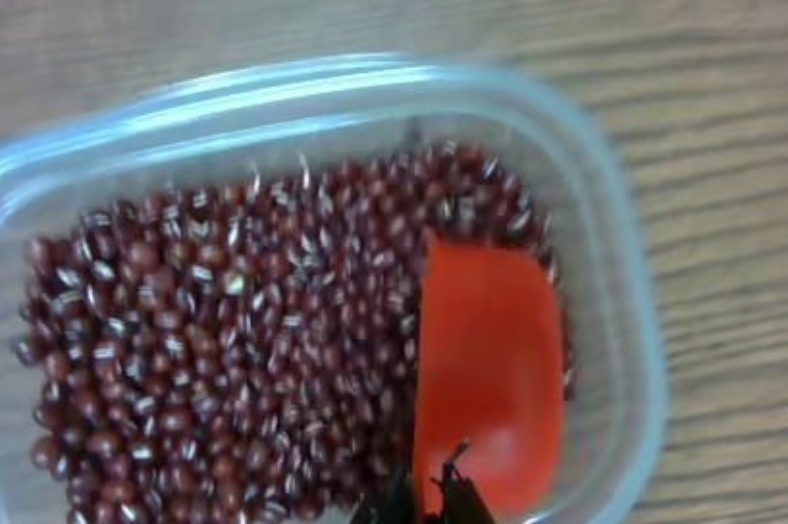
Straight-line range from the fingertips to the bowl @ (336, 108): 5.7 inches.
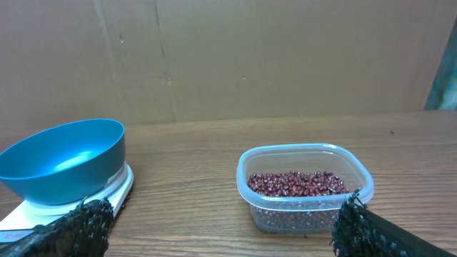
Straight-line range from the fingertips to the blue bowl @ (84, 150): 16.1 inches.
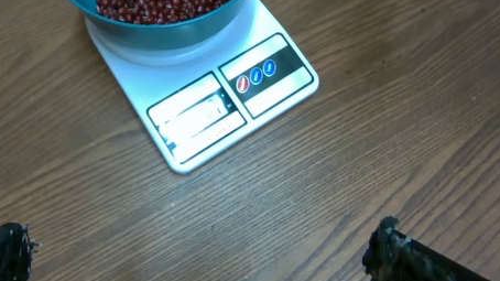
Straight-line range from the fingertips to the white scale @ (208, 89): 8.7 inches.
